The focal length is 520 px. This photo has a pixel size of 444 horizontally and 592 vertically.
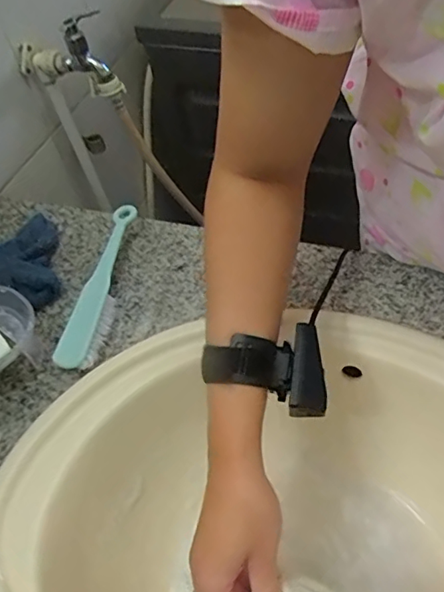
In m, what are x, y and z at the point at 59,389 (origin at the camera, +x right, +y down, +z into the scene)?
(-0.157, 0.091, 0.523)

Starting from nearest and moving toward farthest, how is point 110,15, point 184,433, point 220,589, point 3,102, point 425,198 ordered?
point 220,589, point 425,198, point 184,433, point 3,102, point 110,15

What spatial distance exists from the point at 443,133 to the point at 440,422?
350mm

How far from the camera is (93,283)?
22.48 inches

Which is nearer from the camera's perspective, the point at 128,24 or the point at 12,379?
the point at 12,379

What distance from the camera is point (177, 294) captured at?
574 millimetres

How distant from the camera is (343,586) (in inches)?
19.48

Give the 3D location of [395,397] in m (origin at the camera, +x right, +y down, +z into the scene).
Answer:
(0.185, 0.108, 0.547)

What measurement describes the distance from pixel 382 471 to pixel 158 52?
76.4 cm

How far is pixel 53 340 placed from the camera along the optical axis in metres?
0.56

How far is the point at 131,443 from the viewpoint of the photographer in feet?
1.68

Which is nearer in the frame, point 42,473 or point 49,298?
point 42,473

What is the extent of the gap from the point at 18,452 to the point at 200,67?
2.564 feet

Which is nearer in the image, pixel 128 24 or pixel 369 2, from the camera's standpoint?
pixel 369 2

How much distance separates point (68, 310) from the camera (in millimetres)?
579

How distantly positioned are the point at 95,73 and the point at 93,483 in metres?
0.57

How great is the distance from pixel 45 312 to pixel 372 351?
1.138 ft

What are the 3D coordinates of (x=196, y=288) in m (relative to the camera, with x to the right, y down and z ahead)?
(-0.028, -0.008, 0.575)

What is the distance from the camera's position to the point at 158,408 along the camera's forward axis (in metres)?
0.52

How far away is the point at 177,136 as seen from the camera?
103.7cm

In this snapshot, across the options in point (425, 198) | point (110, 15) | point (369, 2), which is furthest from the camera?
point (110, 15)

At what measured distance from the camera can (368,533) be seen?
20.20 inches

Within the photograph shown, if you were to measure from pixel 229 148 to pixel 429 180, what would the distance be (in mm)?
173
